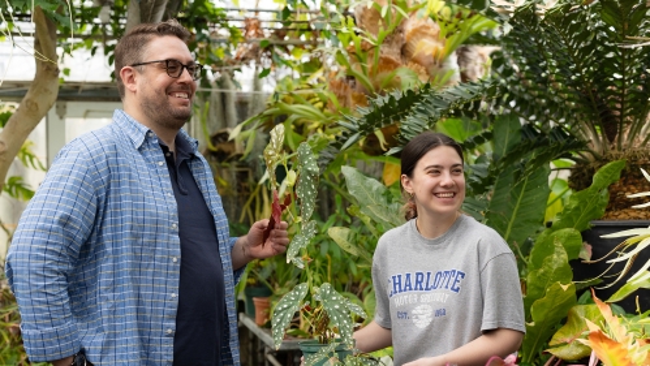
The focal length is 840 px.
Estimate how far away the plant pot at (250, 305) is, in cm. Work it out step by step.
Edge pixels: (254, 285), (254, 317)
True size ≈ 19.7 cm
Size in the image = 317 - 285 = 32 px
Distance = focal length · true size / size in the image = 840 · 19.7 / 32 = 517.1 cm
